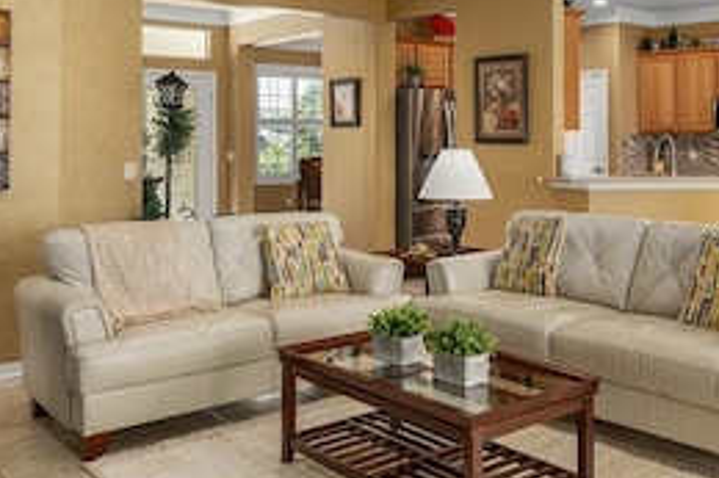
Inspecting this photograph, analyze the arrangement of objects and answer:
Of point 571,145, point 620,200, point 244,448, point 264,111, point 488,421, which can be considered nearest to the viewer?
point 488,421

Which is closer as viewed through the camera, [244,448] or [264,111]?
[244,448]

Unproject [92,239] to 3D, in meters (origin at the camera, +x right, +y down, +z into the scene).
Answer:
(-1.24, -0.03, 4.69)

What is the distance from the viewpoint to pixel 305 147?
11.1 meters

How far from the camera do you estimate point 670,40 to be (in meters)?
9.44

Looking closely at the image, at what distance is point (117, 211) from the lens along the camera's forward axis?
19.8 feet

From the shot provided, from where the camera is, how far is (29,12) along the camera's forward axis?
5.26m

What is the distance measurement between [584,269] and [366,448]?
1.48 metres

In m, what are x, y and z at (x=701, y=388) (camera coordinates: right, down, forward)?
(1.31, 0.58, 3.32)

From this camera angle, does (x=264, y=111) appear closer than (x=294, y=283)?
No

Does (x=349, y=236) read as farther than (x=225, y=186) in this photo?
No

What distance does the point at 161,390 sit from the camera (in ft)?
13.8

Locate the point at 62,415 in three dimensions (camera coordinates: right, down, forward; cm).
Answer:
(-121, 72, 425)

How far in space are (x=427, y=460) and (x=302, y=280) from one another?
170 centimetres

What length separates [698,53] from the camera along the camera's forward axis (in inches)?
352

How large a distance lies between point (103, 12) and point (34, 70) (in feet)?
2.14

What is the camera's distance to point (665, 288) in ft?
13.4

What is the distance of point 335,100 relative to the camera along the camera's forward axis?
864 cm

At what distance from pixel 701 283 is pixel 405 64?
4478mm

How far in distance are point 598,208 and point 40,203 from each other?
3492mm

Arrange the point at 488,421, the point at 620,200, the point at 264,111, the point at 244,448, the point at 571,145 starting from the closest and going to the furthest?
the point at 488,421, the point at 244,448, the point at 620,200, the point at 571,145, the point at 264,111

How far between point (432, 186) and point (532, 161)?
59.7 inches

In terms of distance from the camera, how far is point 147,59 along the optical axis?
1045 cm
